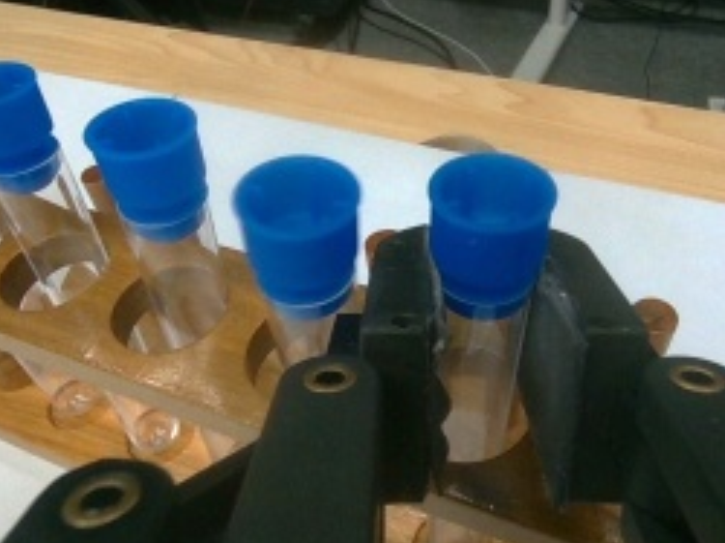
If a spotlight sweeping sideways lit the test tube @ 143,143 first and then the blue cap @ 488,187, which way was it moving, left or right?
1) left 2) right
-> 2
If the image is turned a quarter turn clockwise, does the test tube end up higher or lower than the blue cap @ 488,187?
1) lower 2) higher
-> 2
